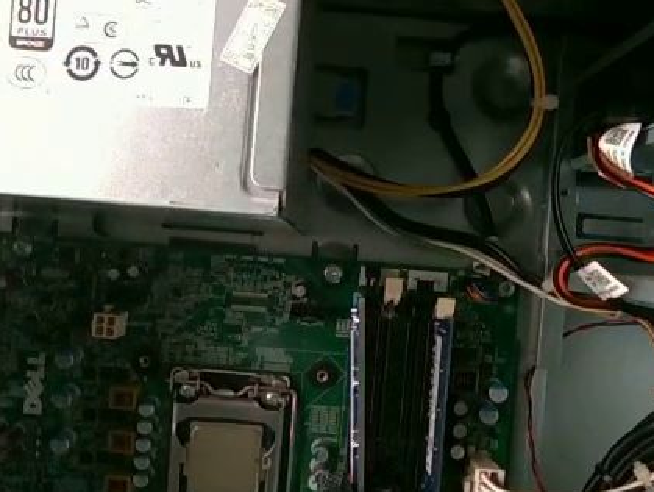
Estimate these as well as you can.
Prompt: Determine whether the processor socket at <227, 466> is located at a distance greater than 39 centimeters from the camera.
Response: no

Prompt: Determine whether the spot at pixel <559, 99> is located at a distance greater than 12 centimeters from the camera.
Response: yes

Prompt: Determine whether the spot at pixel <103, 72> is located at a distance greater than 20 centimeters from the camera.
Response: no

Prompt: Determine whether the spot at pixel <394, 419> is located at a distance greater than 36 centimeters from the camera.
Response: no

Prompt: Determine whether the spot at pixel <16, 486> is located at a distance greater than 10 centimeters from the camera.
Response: yes

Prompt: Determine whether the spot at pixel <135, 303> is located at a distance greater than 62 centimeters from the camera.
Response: no

